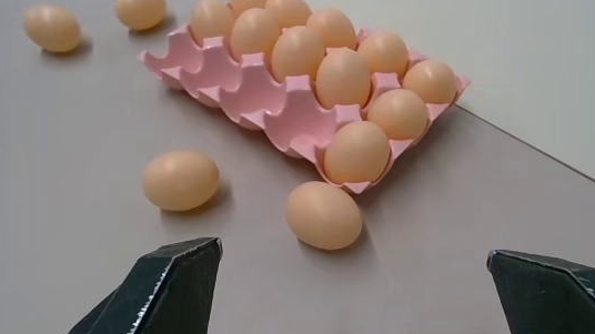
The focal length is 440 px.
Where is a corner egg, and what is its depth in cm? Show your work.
Location: (324, 213)
Edges: (286, 216), (362, 216)
Size in the image = 362 - 286 = 76 px
Real size: about 4.5 cm
Distance = focal length * real size / size in the image = 440 * 4.5 / 76 = 26.1 cm
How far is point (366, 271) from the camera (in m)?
0.262
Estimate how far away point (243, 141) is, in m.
0.332
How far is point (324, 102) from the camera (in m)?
0.311
